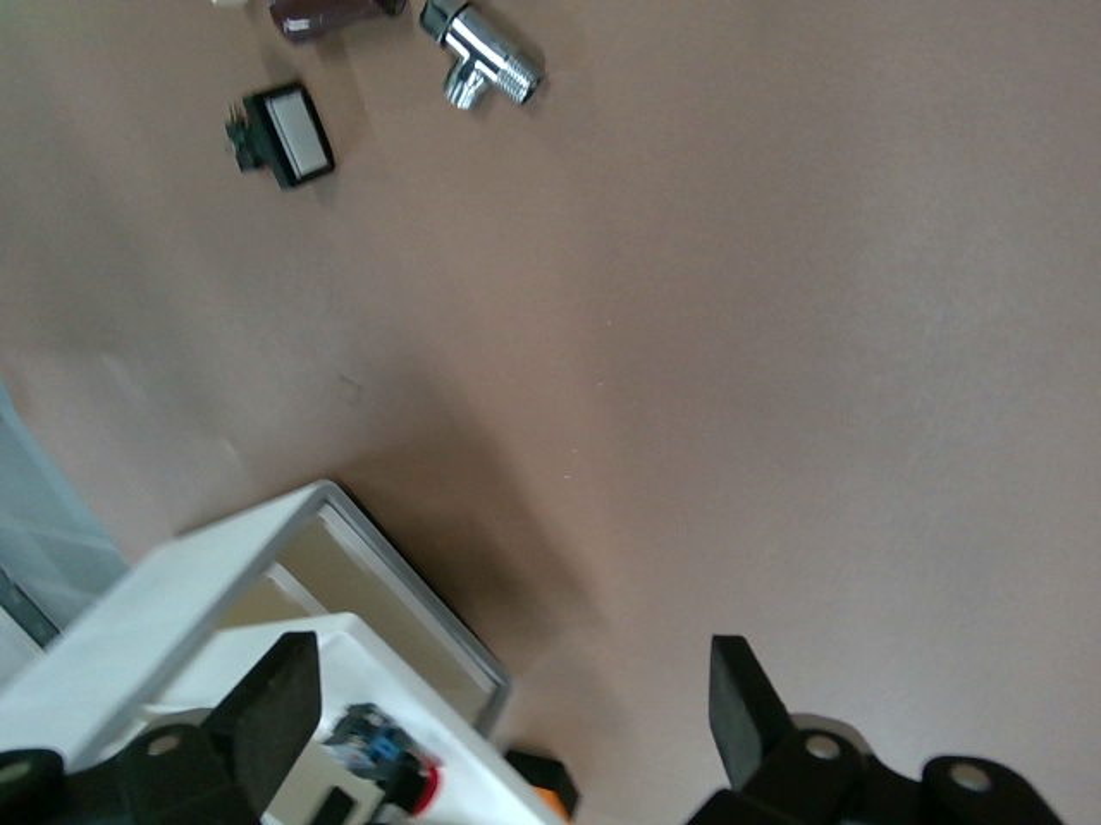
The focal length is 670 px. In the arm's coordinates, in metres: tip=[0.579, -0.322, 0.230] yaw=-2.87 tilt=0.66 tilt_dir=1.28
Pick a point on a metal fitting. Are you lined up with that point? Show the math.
Metal fitting: pixel (484, 54)
Where the gripper would land if it went straight down: (705, 285)
Gap right in the image ~ -0.107 m
Gap up in the image ~ 0.105 m
Image right, in the arm's axes = (cos(yaw), sin(yaw)) = (cos(-2.87), sin(-2.87)) = (-0.963, -0.268)
Image up, in the arm's axes = (-sin(yaw), cos(yaw)) = (0.268, -0.963)
Move = gap right * image right + gap up * image up = -0.107 * (-0.963, -0.268) + 0.105 * (0.268, -0.963) = (0.131, -0.072) m
New position = tip + move = (0.579, -0.322) + (0.131, -0.072) = (0.710, -0.394) m
Distance to move = sqrt(0.131**2 + (-0.072)**2) = 0.149 m
Lined up (within 0.02 m)? 0.149 >= 0.02, so no
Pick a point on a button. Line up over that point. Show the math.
Button: pixel (389, 767)
Where the gripper would land if it went straight down: (705, 285)
Gap right in the image ~ -0.136 m
Gap up in the image ~ -0.278 m
Image right, in the arm's axes = (cos(yaw), sin(yaw)) = (cos(-2.87), sin(-2.87)) = (-0.963, -0.268)
Image up, in the arm's axes = (-sin(yaw), cos(yaw)) = (0.268, -0.963)
Move = gap right * image right + gap up * image up = -0.136 * (-0.963, -0.268) + (-0.278) * (0.268, -0.963) = (0.056, 0.304) m
New position = tip + move = (0.579, -0.322) + (0.056, 0.304) = (0.635, -0.018) m
Distance to move = sqrt(0.056**2 + 0.304**2) = 0.309 m
Lined up before the move (within 0.02 m)? 0.309 >= 0.02, so no
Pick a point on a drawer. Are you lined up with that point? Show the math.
Drawer: pixel (224, 576)
Where the gripper would land if it went straight down: (705, 285)
Gap right in the image ~ -0.307 m
Gap up in the image ~ -0.229 m
Image right, in the arm's axes = (cos(yaw), sin(yaw)) = (cos(-2.87), sin(-2.87)) = (-0.963, -0.268)
Image up, in the arm's axes = (-sin(yaw), cos(yaw)) = (0.268, -0.963)
Move = gap right * image right + gap up * image up = -0.307 * (-0.963, -0.268) + (-0.229) * (0.268, -0.963) = (0.234, 0.303) m
New position = tip + move = (0.579, -0.322) + (0.234, 0.303) = (0.813, -0.019) m
Distance to move = sqrt(0.234**2 + 0.303**2) = 0.383 m
Lined up (within 0.02 m)? 0.383 >= 0.02, so no
